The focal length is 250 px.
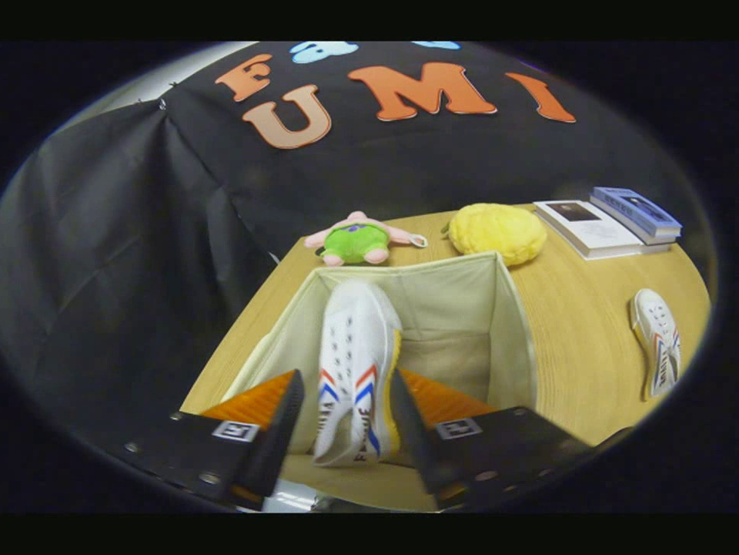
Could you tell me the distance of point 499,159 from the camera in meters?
0.616

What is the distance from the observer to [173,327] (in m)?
0.639

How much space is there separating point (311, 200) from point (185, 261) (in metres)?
0.515

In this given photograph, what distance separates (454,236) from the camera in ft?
1.434

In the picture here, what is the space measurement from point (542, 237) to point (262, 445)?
0.456 meters

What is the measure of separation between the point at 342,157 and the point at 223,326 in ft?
2.664

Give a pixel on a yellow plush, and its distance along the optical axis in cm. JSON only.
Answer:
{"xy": [497, 233], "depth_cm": 34.9}

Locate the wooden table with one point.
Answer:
[580,370]

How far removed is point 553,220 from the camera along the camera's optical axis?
0.447m

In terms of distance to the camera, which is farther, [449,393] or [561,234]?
[561,234]

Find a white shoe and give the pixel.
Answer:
(352, 370)

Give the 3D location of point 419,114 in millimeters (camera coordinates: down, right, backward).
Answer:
(-540, 156, -575)

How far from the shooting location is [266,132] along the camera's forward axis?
0.648 metres

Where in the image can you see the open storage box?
(516,339)

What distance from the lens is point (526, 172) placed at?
0.617 m

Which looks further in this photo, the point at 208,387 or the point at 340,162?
the point at 340,162

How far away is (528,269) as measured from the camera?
0.386 metres

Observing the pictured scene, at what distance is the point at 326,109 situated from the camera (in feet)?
1.941

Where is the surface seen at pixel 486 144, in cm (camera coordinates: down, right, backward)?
(-45.5, 35.7, -59.7)

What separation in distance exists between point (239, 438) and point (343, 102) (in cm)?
83.6

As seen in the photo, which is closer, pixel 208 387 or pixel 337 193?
pixel 208 387
